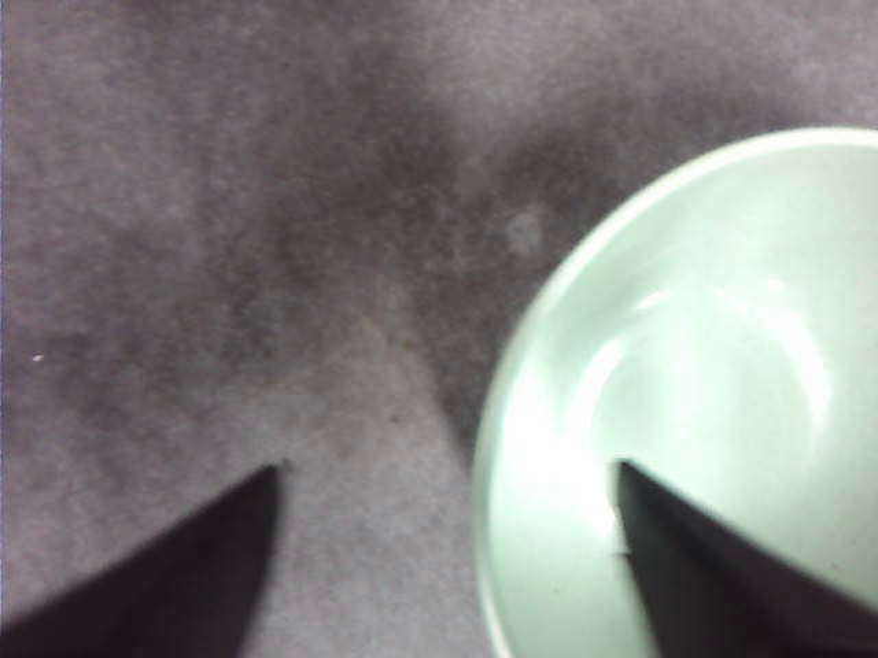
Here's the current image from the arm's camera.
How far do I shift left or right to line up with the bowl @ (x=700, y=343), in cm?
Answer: 6.2 right
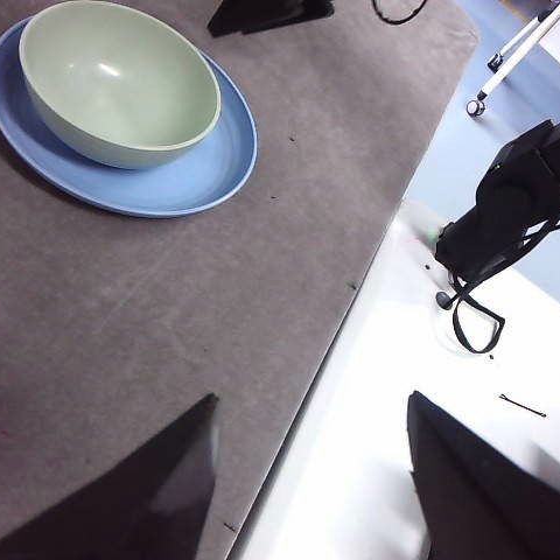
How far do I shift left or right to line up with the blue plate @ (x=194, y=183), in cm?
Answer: 10.1 left
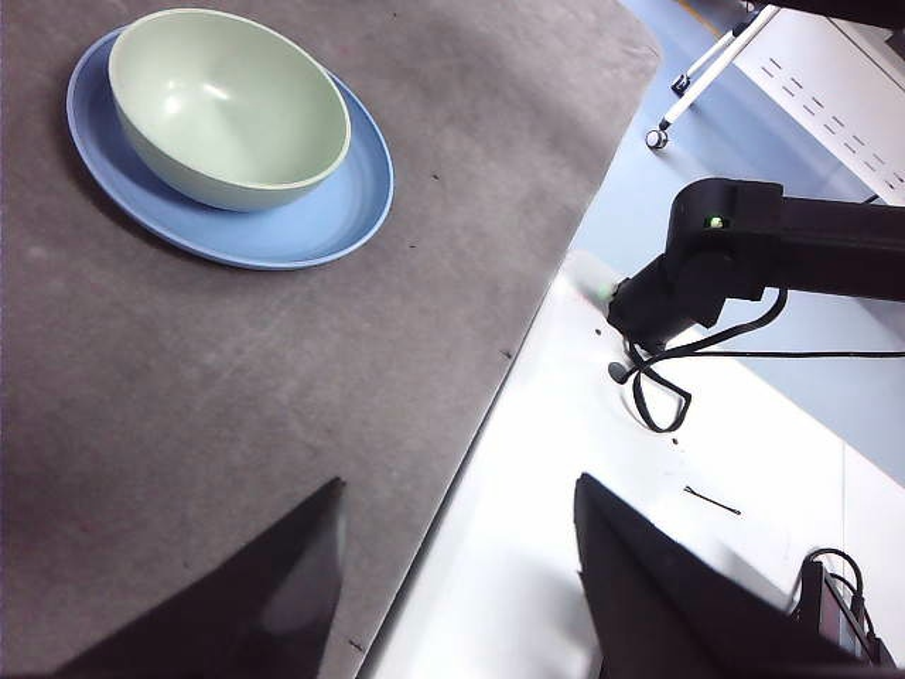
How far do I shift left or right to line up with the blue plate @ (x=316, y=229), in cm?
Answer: 10.2 left
